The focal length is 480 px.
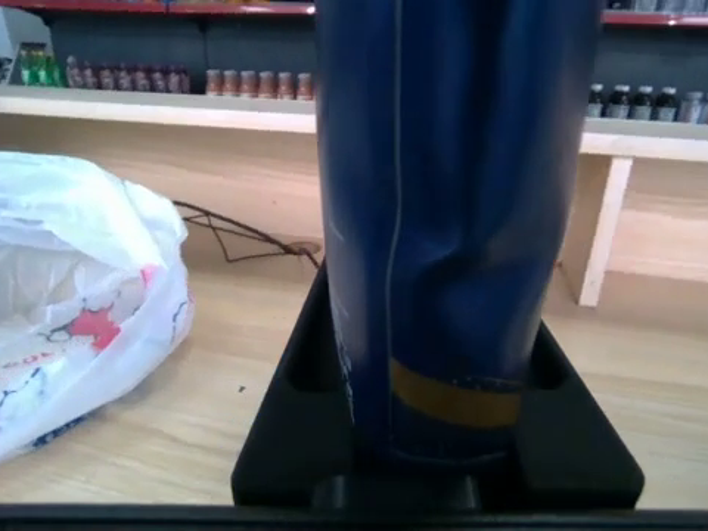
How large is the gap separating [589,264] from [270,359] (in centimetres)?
32.6

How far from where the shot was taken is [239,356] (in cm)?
41.7

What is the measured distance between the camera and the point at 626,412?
355 mm

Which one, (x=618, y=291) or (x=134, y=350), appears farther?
(x=618, y=291)

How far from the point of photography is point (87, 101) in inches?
22.45

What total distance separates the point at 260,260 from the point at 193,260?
0.261 feet

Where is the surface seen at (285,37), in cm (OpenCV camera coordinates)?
(-27.0, -89.6, 189.6)

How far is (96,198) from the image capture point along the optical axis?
43.6 cm

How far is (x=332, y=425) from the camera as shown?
0.07 meters

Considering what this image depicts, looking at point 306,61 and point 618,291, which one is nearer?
point 618,291

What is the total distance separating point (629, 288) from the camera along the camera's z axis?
53.8cm

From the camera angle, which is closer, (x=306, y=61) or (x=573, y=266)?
(x=573, y=266)

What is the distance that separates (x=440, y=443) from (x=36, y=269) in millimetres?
530

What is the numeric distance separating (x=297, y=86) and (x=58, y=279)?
61.25 inches

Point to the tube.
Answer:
(457, 192)

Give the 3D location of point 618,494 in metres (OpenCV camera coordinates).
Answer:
(0.035, 0.031, 0.063)

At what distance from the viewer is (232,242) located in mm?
635

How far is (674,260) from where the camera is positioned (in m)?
0.57
